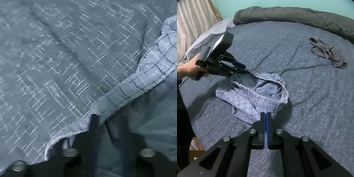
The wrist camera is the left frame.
Prompt: Guess how far the blue bedspread at (24, 40) is from the lens. In centimeters, please.
Response: 20.3 cm

Prompt: Verify: the spot at pixel (51, 72) has smaller depth from the camera than the spot at pixel (105, 125). Return a boolean.
Response: false

Prompt: Which would the camera see as farther away: the spot at pixel (5, 26) or the spot at pixel (21, 84)?
Response: the spot at pixel (5, 26)

Prompt: Tell me the distance between the spot at pixel (52, 92) and the blue bedspread at (24, 40). In centimeters, please.
Response: 8.4 cm

Prompt: i need the depth for the spot at pixel (166, 170)
In centimeters, please.
Response: 6.0 cm

